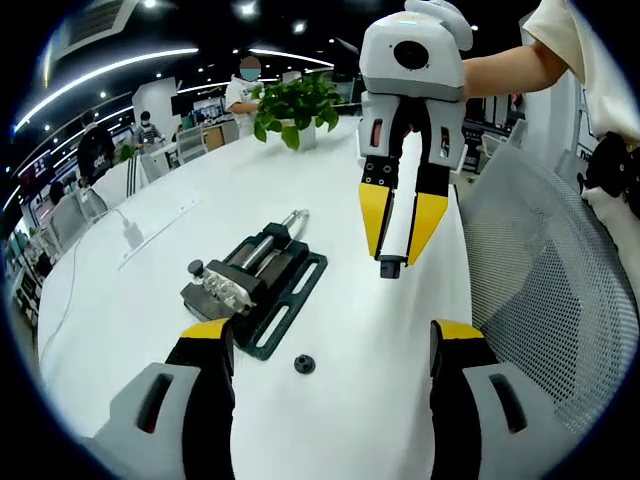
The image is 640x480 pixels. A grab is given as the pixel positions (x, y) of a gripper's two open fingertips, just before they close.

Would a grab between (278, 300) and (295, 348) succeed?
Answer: No

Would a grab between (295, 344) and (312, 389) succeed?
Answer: Yes

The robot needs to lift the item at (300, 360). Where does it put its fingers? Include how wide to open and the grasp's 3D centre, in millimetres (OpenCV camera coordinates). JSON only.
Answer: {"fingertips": [[300, 348], [310, 383]], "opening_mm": 36, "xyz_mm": [-20, 115, 158]}

